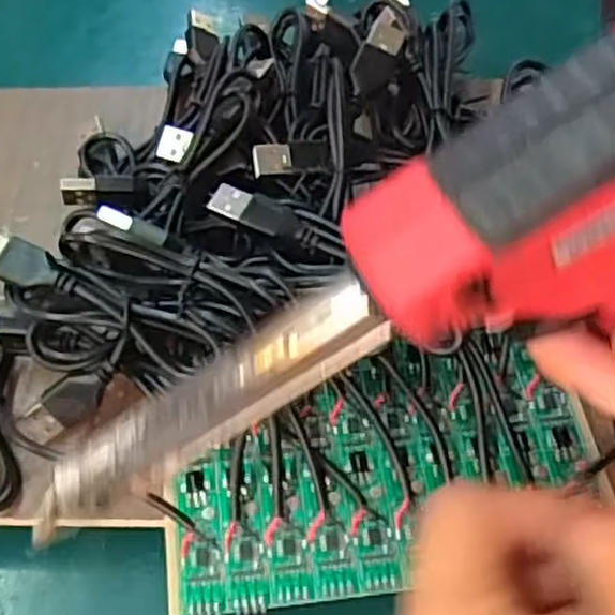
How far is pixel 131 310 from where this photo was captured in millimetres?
254

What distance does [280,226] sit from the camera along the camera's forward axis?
273 mm

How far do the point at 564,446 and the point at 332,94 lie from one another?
0.472ft

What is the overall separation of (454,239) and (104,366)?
144 mm

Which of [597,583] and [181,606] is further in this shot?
[181,606]

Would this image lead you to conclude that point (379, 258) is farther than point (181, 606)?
No

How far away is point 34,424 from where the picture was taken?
270mm

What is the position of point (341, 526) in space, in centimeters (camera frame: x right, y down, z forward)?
(1.0, 6.9, 25.8)

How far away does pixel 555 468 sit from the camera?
269 millimetres

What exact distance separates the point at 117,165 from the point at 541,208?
213 mm

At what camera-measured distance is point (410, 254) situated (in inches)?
6.18

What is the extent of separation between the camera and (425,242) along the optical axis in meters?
0.156

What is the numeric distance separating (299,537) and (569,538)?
9.1 cm

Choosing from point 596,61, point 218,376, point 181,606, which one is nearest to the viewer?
point 596,61

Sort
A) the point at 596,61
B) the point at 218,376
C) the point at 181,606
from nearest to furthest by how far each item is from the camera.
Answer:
the point at 596,61, the point at 218,376, the point at 181,606

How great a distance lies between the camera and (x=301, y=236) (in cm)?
27.4

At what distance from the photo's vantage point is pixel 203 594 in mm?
246

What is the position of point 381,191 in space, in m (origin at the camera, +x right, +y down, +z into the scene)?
(0.015, -0.024, 0.164)

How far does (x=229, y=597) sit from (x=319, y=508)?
0.127ft

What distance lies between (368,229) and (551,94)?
0.043 metres

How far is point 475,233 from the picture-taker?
0.153 meters

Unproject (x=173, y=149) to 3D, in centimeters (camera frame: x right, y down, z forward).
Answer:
(-5.1, -6.0, 30.1)
